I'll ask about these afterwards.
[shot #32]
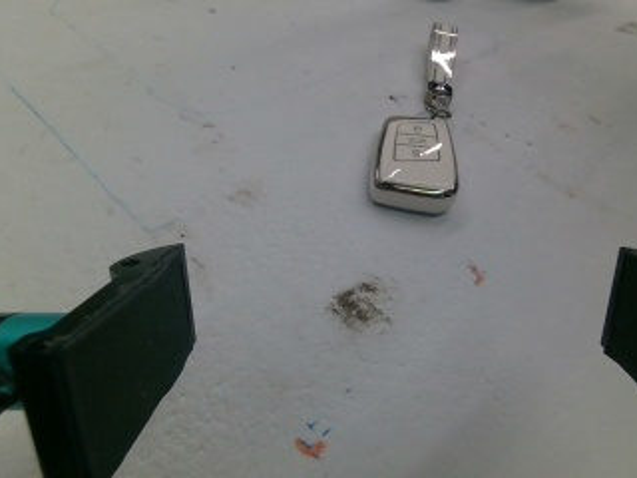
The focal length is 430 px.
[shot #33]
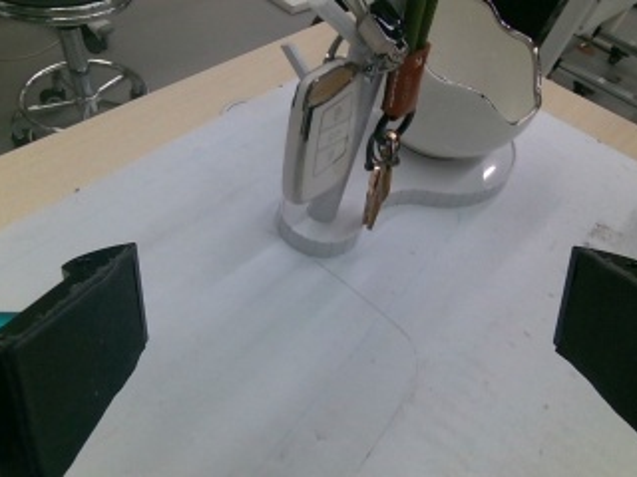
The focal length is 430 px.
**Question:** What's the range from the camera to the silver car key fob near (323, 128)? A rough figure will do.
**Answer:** Approx. 197 mm

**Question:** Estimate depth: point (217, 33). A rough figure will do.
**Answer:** Approx. 1656 mm

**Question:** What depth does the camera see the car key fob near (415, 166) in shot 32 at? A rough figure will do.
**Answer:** Approx. 201 mm

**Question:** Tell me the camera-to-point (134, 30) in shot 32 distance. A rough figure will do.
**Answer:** Approx. 287 mm

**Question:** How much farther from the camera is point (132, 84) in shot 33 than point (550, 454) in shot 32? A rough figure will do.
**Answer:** 1089 mm

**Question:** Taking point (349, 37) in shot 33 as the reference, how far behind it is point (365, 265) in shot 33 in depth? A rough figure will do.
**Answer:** Approx. 99 mm

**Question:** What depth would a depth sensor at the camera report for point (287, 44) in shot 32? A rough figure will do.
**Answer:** Approx. 300 mm

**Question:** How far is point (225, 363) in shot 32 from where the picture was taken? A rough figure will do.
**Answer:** Approx. 145 mm

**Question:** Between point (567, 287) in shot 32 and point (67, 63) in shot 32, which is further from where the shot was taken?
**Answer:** Point (67, 63) in shot 32

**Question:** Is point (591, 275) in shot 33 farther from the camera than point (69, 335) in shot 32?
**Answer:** Yes

